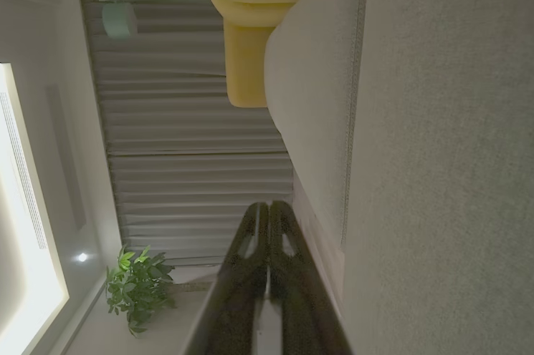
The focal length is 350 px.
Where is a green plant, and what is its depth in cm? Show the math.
Location: (139, 280)
Opposite edges: (137, 256), (142, 331)
Apparent span = √((142 − 137)² + (331 − 256)²) = 75 px
Real span ≈ 70.2 cm
Distance = focal length × real span ÷ apparent span = 350 × 70.2 ÷ 75 = 327.6 cm
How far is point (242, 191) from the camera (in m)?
3.935
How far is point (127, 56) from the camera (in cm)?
339.3
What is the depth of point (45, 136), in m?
3.130
